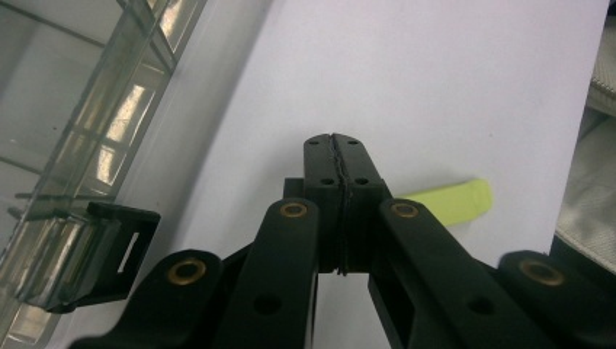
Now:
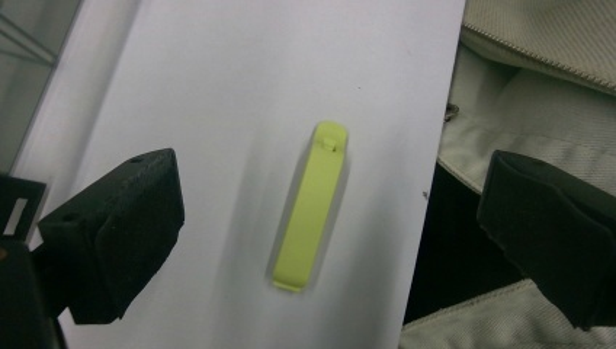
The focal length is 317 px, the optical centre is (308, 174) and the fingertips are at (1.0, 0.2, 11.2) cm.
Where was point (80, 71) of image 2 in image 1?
[197, 83]
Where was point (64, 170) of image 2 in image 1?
[174, 196]
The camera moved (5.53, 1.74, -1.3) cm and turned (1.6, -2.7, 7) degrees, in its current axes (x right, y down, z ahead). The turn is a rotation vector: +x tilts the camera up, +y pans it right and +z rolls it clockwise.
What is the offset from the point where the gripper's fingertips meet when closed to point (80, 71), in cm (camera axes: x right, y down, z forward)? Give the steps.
Same point in image 1: (197, 83)
Lens distortion: small
Corrected for the turn = (197, 83) rotated by (-1.6, 2.7, -7) degrees = (205, 107)
Parallax in x = 205 - 80 = 125 px
Pixels from centre = 205 - 308 = -103 px
Depth = (focal length * move right - pixels from centre * move ahead) / parallax = (317 * 5.53 - (-103) * (-1.3)) / 125 = (1753.01 - 133.9) / 125 = 1619.11 / 125 = 13.0 cm
Right of the camera ≈ -9.5 cm
Down from the camera ≈ -4.3 cm
From the fingertips = (right, down, depth) - fingertips = (-9.5, -4.3, 13.0) - (1.0, 0.2, 11.2) = (-10.5, -4.5, 1.8) cm
Is that point where the fingertips would close? no
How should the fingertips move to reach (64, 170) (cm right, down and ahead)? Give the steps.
Same point in image 1: (174, 196)
Lens distortion: small
Corrected for the turn = (174, 196) rotated by (-1.6, 2.7, -7) degrees = (195, 219)
Parallax in x = 195 - 64 = 131 px
Pixels from centre = 195 - 308 = -113 px
Depth = (focal length * move right - pixels from centre * move ahead) / parallax = (317 * 5.53 - (-113) * (-1.3)) / 131 = (1753.01 - 146.9) / 131 = 1606.11 / 131 = 12.3 cm
Right of the camera = (x - centre x) * depth / focal length = (64 - 308) * 12.3 / 317 = -9.5 cm
Down from the camera = (y - centre y) * depth / focal length = (170 - 174) * 12.3 / 317 = -0.2 cm
From the fingertips = (right, down, depth) - fingertips = (-9.5, -0.2, 12.3) - (1.0, 0.2, 11.2) = (-10.5, -0.4, 1.1) cm
Is that point where the fingertips would close? no
